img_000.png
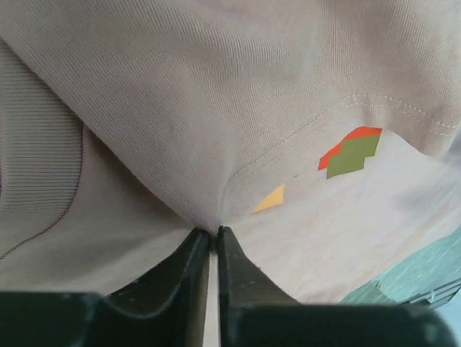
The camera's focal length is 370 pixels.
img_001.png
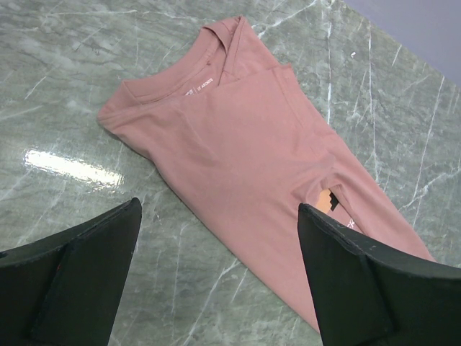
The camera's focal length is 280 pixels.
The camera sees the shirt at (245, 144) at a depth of 15 inches.
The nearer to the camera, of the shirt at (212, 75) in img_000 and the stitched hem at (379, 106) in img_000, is the shirt.
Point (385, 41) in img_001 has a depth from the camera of 21 inches.
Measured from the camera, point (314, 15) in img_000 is 5 inches away.
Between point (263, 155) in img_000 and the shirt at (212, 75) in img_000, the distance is 2 inches.
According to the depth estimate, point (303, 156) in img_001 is 16 inches from the camera.
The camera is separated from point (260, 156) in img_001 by 15 inches.
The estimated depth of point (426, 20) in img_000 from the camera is 5 inches.
